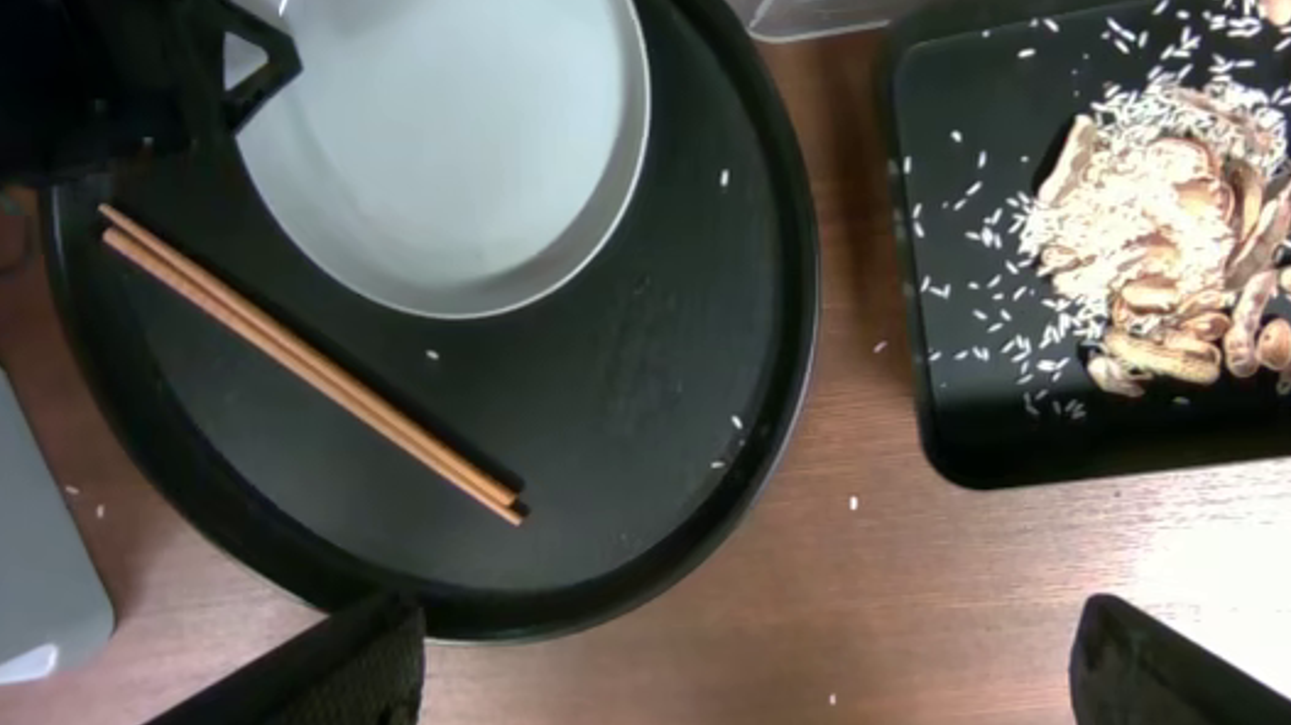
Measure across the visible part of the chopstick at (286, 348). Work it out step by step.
True size ≈ 23.6 cm
Edge pixels: (113, 228), (513, 506)
Size in pixels = sqrt((513 - 113)^2 + (506 - 228)^2) = 487 px
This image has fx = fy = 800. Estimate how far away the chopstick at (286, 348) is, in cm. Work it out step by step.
Depth = focal length * true size / size in pixels = 800 * 23.6 / 487 = 38.8 cm
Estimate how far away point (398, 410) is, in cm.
38.8
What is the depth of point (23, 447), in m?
0.42
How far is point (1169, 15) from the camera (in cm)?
30.3
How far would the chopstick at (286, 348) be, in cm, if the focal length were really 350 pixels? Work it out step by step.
Depth = focal length * true size / size in pixels = 350 * 23.6 / 487 = 17.0 cm
